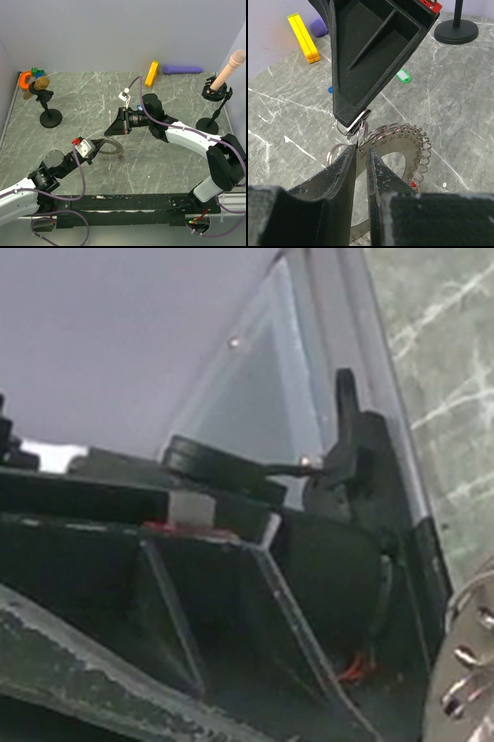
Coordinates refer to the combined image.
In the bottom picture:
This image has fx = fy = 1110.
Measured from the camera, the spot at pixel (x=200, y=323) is 78 cm away.
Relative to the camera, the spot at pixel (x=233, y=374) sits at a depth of 75 cm.
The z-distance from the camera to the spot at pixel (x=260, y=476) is 47 cm.
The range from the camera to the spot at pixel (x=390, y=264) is 62 cm.
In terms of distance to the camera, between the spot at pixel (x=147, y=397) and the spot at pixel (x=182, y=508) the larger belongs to the spot at pixel (x=147, y=397).
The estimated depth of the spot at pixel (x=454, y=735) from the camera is 18 cm.
